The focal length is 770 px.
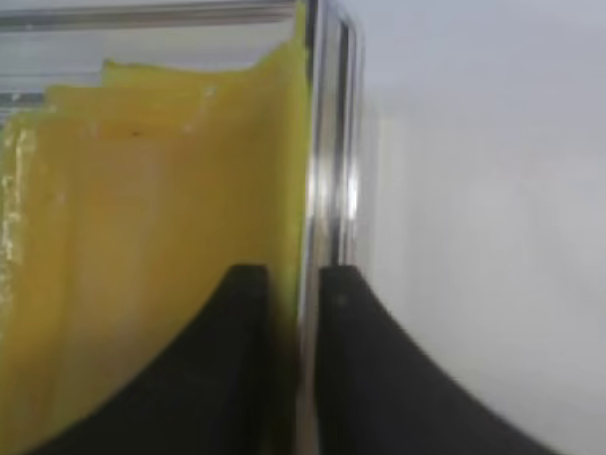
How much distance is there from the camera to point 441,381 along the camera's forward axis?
85mm

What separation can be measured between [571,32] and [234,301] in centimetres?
11.7

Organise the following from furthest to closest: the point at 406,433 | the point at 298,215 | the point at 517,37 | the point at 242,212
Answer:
the point at 517,37 > the point at 242,212 > the point at 298,215 > the point at 406,433

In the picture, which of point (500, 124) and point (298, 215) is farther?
point (500, 124)

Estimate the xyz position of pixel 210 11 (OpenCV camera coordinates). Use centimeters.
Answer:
(-2.4, -5.5, 19.5)

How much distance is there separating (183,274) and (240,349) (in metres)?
0.076

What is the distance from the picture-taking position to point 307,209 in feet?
0.444

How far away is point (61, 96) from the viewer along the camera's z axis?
0.183 metres

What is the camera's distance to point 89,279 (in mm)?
173

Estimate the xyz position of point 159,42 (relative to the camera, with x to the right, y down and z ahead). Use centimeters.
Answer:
(-3.7, -4.8, 19.8)

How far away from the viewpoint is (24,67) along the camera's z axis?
20.3 centimetres

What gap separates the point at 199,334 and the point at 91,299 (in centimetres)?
8.5

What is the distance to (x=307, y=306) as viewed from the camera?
0.130 m

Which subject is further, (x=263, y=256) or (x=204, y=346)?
(x=263, y=256)

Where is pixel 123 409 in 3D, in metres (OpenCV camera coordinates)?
(-0.017, 0.018, 0.077)

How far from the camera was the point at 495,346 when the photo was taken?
0.177 metres

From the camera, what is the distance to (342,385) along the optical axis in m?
0.088

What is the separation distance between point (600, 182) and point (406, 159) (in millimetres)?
43

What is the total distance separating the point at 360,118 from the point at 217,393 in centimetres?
11.5

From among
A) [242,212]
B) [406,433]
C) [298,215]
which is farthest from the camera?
[242,212]

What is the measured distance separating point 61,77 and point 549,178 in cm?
12.4

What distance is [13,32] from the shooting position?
204mm

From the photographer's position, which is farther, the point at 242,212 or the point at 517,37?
the point at 517,37
